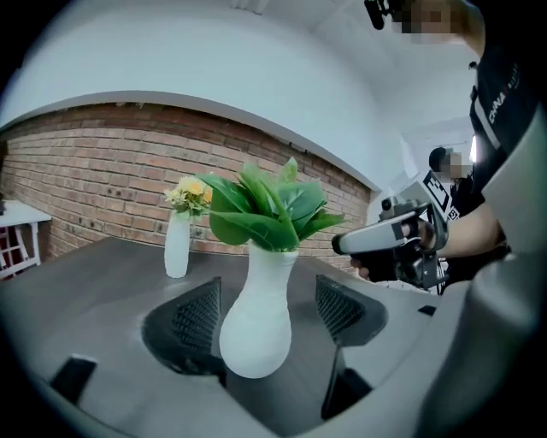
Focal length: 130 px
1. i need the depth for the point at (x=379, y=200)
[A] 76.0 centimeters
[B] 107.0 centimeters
[B]
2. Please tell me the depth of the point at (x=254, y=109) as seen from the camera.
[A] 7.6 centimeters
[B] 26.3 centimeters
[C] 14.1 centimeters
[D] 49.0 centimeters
[D]
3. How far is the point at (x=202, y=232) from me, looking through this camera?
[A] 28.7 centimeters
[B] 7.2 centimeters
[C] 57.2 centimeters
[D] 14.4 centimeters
[C]
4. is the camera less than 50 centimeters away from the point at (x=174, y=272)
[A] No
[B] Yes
[B]
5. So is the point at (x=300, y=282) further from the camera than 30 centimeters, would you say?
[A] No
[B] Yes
[B]
